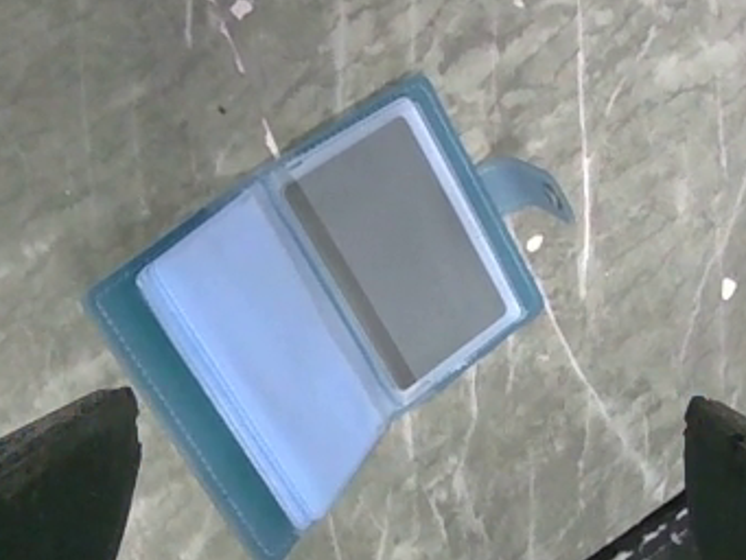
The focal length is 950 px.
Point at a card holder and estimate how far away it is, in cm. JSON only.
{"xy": [316, 302], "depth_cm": 32.2}
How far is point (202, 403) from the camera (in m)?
0.277
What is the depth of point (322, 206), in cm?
32.6
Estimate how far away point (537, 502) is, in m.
0.388
